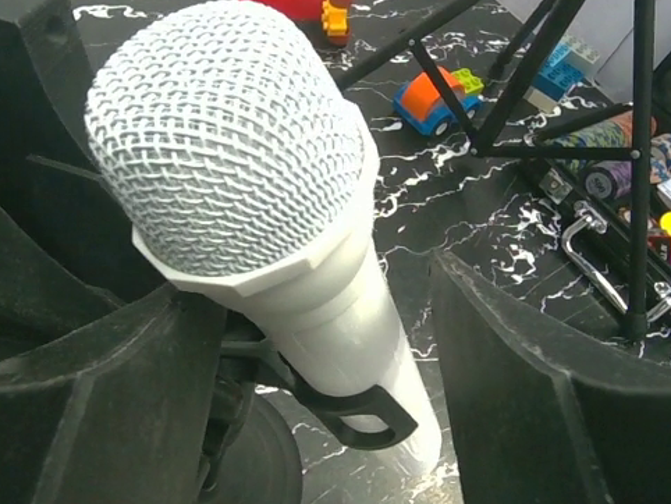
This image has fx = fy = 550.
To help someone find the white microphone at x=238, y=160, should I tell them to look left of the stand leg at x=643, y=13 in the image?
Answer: Yes.
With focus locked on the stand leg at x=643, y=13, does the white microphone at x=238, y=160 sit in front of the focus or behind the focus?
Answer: In front of the focus.
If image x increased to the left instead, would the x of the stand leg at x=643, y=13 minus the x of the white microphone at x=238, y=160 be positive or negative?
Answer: Negative.
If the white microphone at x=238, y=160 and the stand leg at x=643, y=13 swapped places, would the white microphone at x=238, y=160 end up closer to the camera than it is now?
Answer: No.
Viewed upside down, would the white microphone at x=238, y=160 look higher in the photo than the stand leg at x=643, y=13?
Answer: Yes.
